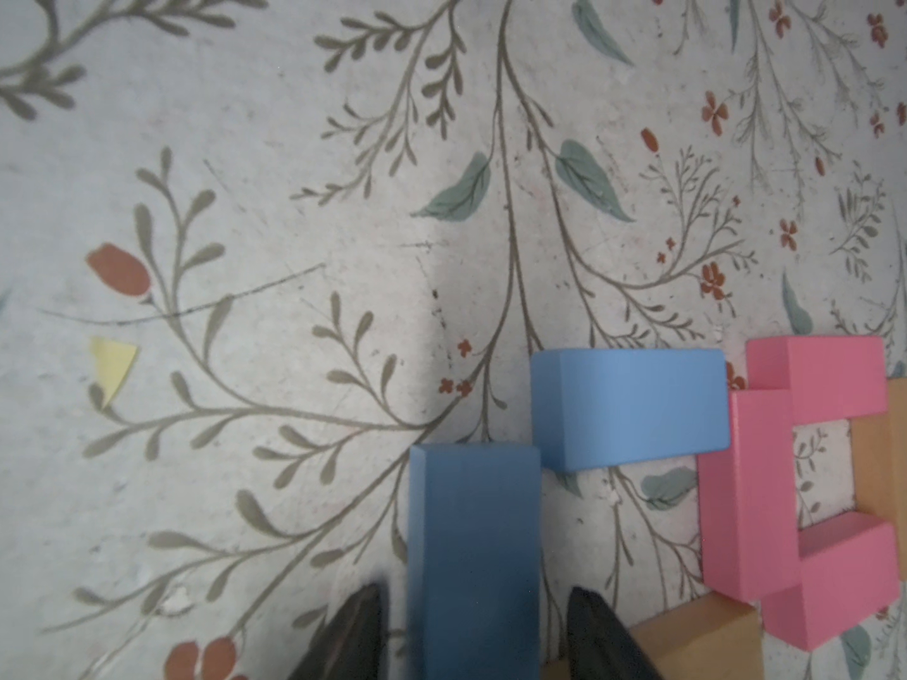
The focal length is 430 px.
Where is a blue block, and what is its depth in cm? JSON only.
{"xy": [623, 407], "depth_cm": 11.3}
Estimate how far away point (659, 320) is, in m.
0.140
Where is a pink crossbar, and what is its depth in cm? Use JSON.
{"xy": [745, 476], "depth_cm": 13.2}
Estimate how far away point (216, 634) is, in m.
0.086
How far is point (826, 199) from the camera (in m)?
0.183
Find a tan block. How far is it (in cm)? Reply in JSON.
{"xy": [888, 436], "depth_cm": 17.0}
